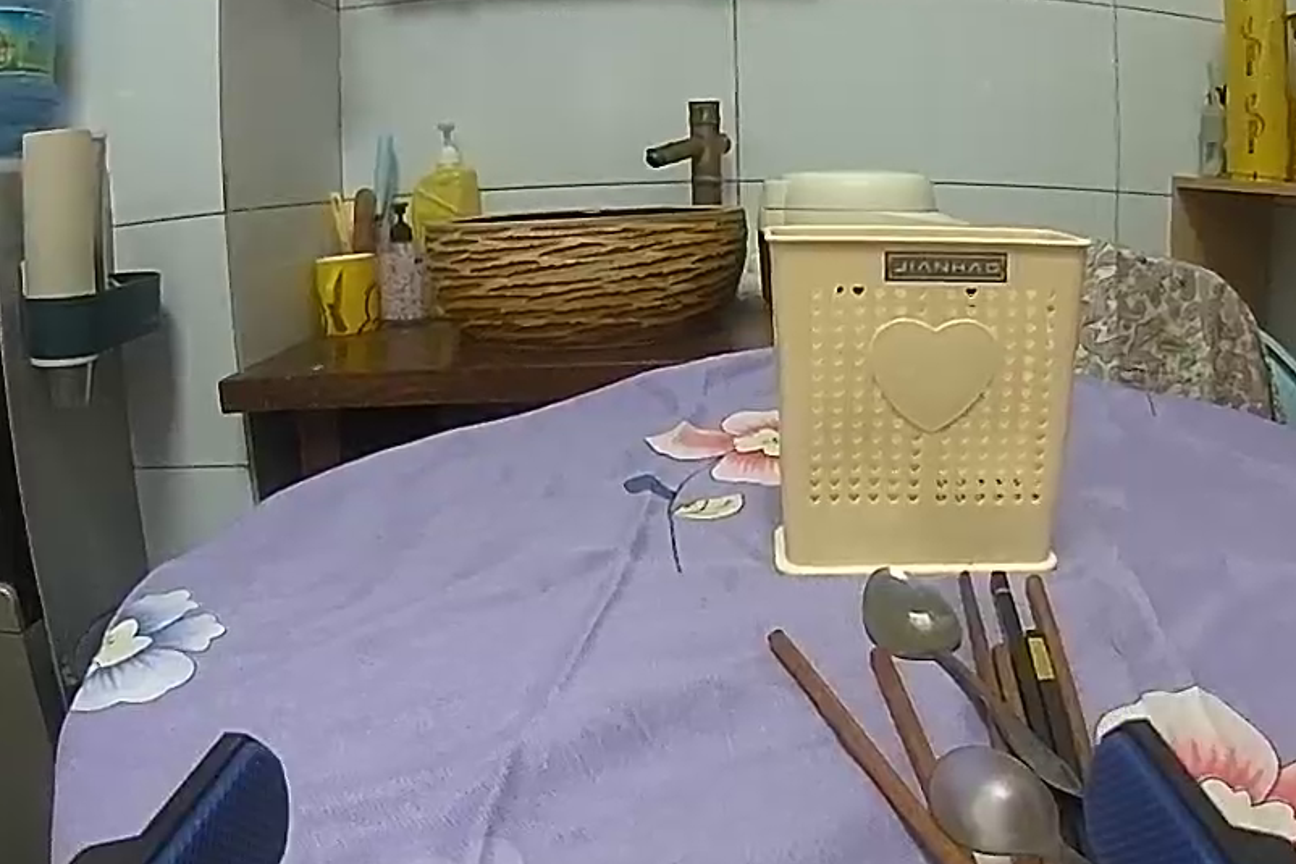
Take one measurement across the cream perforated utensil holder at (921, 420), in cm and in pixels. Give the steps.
Physical size ≈ 13.0 cm
Edges: (780, 397), (1070, 392)
Apparent size = √((1070 − 780)² + (397 − 392)²) = 290 px
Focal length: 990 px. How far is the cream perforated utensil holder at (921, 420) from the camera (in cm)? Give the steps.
Depth = focal length × physical size / apparent size = 990 × 13.0 / 290 = 44.4 cm
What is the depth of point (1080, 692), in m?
0.337
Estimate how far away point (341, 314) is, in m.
1.264
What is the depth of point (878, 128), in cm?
139.1
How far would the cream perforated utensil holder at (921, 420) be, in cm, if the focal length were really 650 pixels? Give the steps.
Depth = focal length × physical size / apparent size = 650 × 13.0 / 290 = 29.1 cm
